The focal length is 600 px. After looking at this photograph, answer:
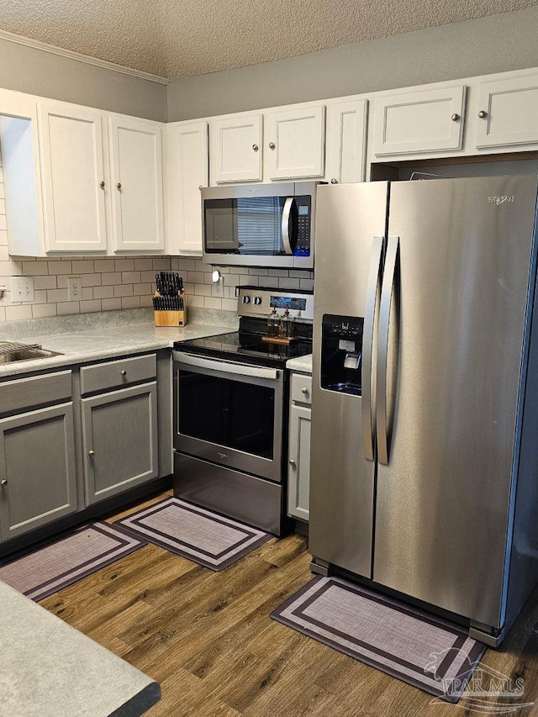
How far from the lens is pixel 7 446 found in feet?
8.86

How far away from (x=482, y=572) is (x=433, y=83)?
2059mm

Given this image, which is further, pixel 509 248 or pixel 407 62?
pixel 407 62

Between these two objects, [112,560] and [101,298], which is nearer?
[112,560]

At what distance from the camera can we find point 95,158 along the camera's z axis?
3268mm

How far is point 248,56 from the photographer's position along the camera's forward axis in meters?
3.34

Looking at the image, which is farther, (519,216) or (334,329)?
(334,329)

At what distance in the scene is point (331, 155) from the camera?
299 centimetres

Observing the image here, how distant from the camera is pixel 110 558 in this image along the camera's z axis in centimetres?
285

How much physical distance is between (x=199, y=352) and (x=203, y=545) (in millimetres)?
986

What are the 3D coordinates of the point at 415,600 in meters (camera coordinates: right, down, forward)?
(0.60, 1.00, 2.49)

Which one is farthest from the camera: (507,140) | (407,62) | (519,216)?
(407,62)

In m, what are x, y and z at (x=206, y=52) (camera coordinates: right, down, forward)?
(-0.34, -1.67, 3.30)

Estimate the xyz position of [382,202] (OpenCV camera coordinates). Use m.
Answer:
(0.42, -0.58, 2.26)

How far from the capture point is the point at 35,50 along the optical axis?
10.5ft

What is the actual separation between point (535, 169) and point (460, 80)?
532 mm

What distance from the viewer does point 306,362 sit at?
285 centimetres

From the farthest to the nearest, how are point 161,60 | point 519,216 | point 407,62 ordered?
point 161,60 > point 407,62 > point 519,216

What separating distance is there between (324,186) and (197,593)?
1780 millimetres

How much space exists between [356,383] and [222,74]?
86.9 inches

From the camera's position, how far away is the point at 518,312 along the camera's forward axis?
6.63ft

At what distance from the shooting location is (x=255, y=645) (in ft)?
7.43

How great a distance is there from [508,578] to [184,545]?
1493 mm
